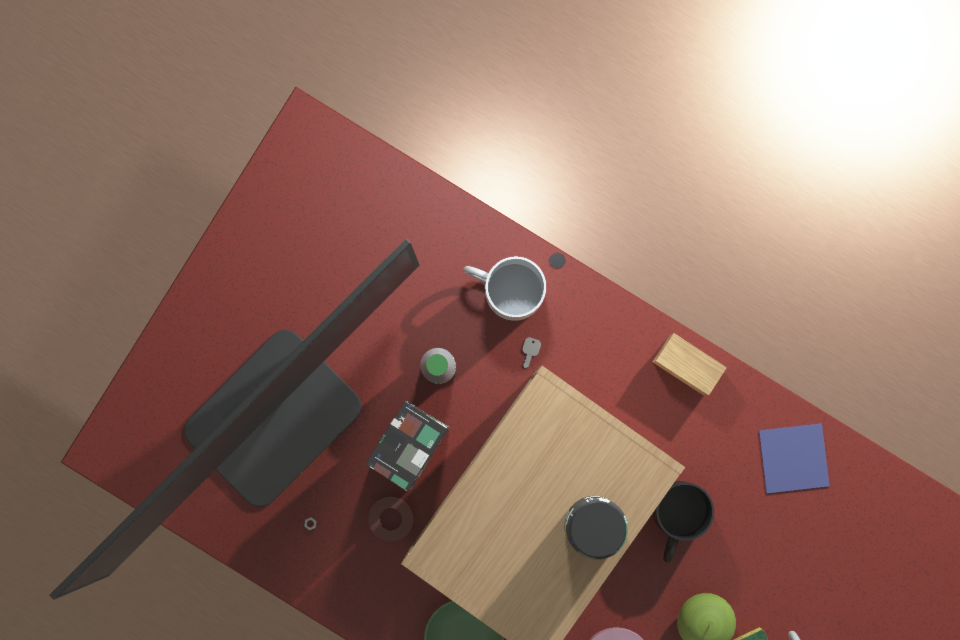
**Question:** Which is the more faraway one, the monitor located at (275,437) or the spot at (822,252)? Return JSON.
**Answer:** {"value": "spot at (822,252)"}

**Question:** Is the bottle located at (438,365) further back in the scene than the spot at (159,282)? Return JSON.
**Answer:** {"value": false}

**Question:** How far away does the spot at (365,568) sit from the point where this was shot, in cm? Return JSON.
**Answer:** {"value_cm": 303}

**Question:** Work out how far the mug located at (683,515) is from the camera's viewpoint. Measure in cm. Return JSON.
**Answer:** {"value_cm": 303}

